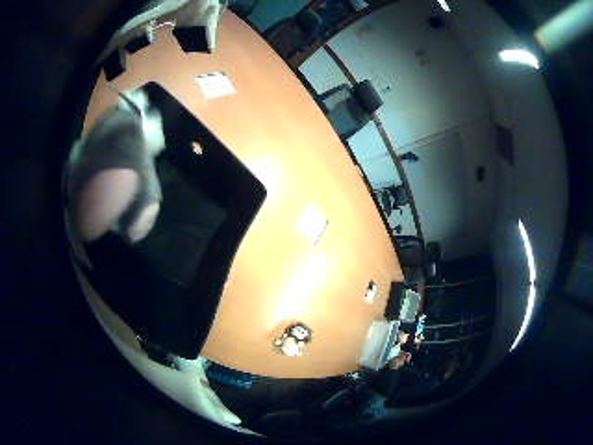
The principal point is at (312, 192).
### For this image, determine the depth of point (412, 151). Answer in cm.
The camera is 218.3 centimeters from point (412, 151).

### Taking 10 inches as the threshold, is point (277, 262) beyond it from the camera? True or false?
True.

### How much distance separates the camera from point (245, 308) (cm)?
32.9 centimeters.

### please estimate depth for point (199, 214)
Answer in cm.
Roughly 32.3 centimeters from the viewpoint.

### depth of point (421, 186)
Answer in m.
Maybe 2.387 meters.

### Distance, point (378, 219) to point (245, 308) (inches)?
50.6 inches or so.

